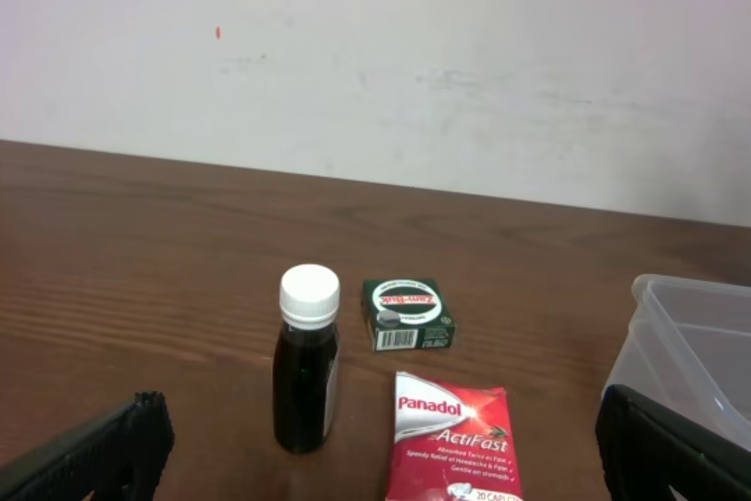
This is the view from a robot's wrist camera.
Would pushing the bottle @ (306, 354) to the left, as seen from the camera, move it toward the packet @ (455, 464)? Answer: No.
Scanning the photo from its left edge to its right, does the centre come after or before the container @ (718, 354)? Answer: Before.
With image x growing to the right, if the target is the bottle @ (306, 354) and the gripper is at the packet @ (455, 464), is the error (target x minus gripper x) positive or negative? Answer: Negative.
Does the right side of the frame lie nearer to the container @ (718, 354) than the left side does? Answer: Yes.
